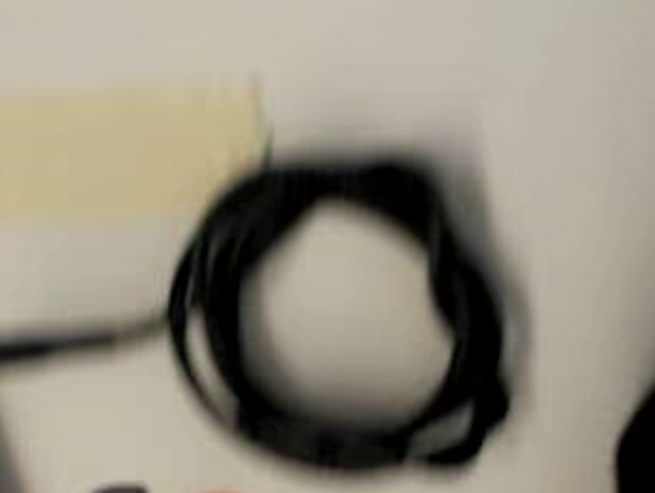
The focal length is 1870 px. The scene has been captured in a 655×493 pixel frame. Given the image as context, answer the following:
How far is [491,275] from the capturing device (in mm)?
344

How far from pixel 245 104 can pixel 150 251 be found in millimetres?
32

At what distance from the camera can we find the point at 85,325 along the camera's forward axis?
0.340 m

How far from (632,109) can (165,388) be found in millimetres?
98

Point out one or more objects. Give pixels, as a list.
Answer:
- cable (336, 444)
- thick black ring (448, 288)

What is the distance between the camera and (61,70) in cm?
34.7

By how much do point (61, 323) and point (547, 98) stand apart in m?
0.097

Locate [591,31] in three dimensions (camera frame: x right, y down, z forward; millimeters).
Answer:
(47, -39, 347)

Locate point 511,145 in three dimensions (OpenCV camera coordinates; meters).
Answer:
(0.033, -0.018, 0.345)

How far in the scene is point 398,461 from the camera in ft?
1.082

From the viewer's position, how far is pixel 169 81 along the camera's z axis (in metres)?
0.348

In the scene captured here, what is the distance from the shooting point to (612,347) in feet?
1.113

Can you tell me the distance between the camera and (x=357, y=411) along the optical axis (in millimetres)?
343

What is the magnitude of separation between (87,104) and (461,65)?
0.069 metres

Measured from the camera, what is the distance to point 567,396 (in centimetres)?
33.7
